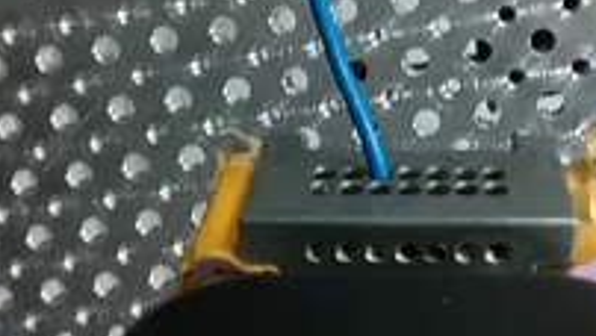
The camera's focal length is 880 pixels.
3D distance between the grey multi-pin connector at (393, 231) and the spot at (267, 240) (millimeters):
16
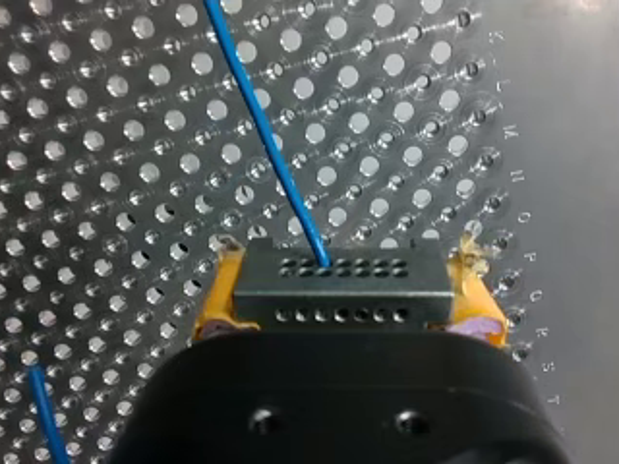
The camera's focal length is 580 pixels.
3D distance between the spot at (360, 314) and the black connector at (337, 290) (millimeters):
8
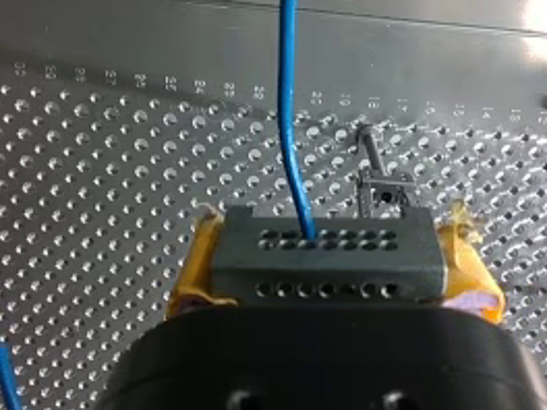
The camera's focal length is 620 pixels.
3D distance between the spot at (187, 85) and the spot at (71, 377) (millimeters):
267
